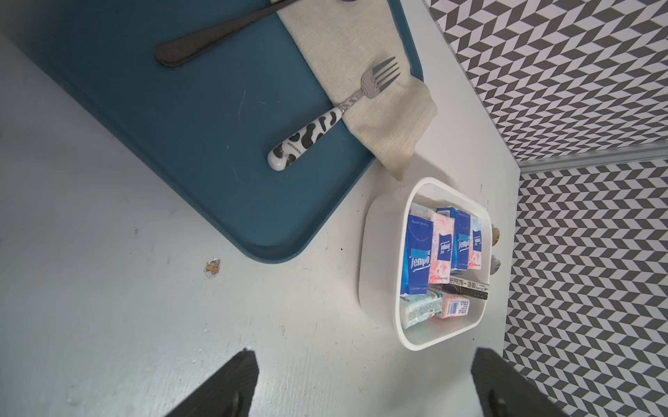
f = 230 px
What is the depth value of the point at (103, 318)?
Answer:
13.1 cm
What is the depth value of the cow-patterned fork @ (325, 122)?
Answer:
20.9 cm
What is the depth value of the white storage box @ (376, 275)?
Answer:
23.8 cm
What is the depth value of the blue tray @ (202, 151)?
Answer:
15.8 cm
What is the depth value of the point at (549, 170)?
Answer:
74.4 cm
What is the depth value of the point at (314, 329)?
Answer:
23.1 cm
